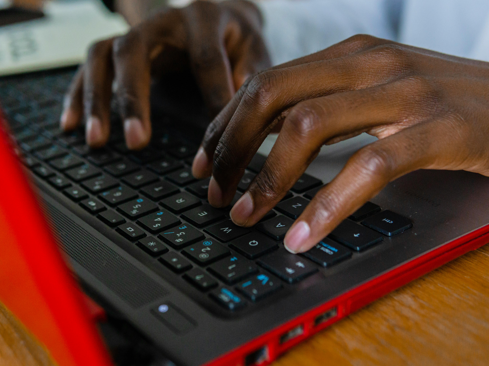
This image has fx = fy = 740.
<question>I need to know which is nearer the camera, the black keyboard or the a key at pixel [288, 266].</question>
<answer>The a key</answer>
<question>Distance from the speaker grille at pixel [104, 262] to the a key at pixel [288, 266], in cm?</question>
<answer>8.3 centimetres</answer>
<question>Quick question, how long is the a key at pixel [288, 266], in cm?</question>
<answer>2.6 centimetres</answer>
